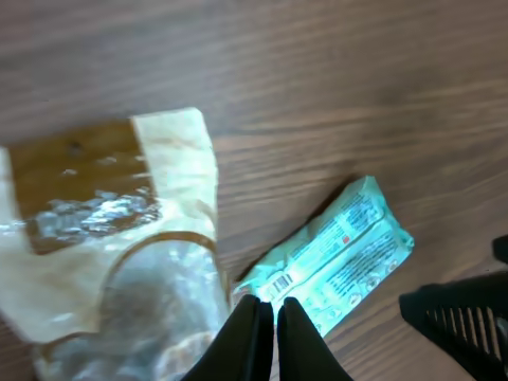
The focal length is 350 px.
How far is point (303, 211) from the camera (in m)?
0.256
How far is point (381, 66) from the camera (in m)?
0.267
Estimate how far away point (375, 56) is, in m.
0.264
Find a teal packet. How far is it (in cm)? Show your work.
Pixel: (326, 268)
Edge pixels: (298, 232), (362, 299)
Apparent size = sqrt((362 - 298)^2 + (299 - 232)^2) = 93 px
Actual size: about 6.8 cm
Distance = focal length * actual size / apparent size = 350 * 6.8 / 93 = 25.6 cm
